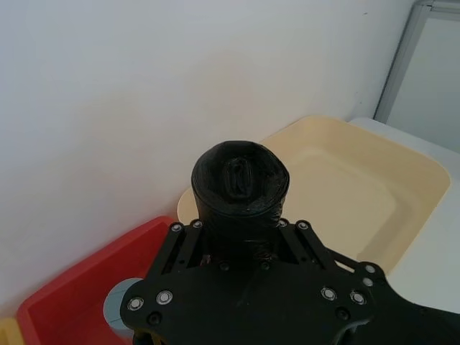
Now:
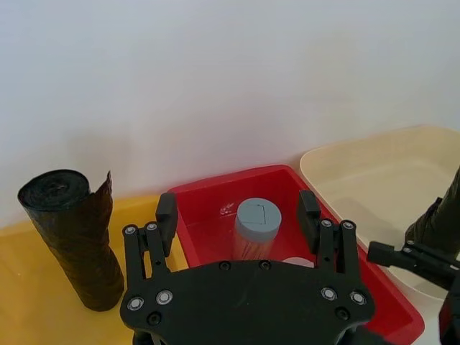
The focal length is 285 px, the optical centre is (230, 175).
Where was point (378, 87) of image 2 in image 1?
[236, 104]
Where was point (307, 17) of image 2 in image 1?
[109, 67]
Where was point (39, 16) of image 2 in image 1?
out of view
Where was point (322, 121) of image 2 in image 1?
[187, 157]
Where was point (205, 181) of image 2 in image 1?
[71, 271]
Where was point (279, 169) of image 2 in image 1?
[157, 223]
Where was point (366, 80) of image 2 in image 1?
[219, 102]
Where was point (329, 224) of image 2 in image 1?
on the gripper
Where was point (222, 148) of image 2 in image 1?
[75, 230]
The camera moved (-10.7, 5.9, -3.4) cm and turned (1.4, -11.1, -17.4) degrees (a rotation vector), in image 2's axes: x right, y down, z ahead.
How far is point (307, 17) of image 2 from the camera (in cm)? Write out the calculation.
In image 1: (109, 67)
Lens distortion: small
Without the rotation = (109, 67) rotated by (-1.4, 11.1, 17.4) degrees = (204, 59)
Shift in x = 204 - 307 = -103 px
Pixels from centre = 204 - 230 = -26 px
Depth = (focal length * move right - pixels from centre * move ahead) / shift = (285 * (-10.7) - (-26) * (-3.4)) / (-103) = (-3049.5 - 88.4) / (-103) = -3137.9 / (-103) = 30.5 cm
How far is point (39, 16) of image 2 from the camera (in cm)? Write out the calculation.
In image 1: out of view, so can't triangulate
Estimated depth: about 21.5 cm
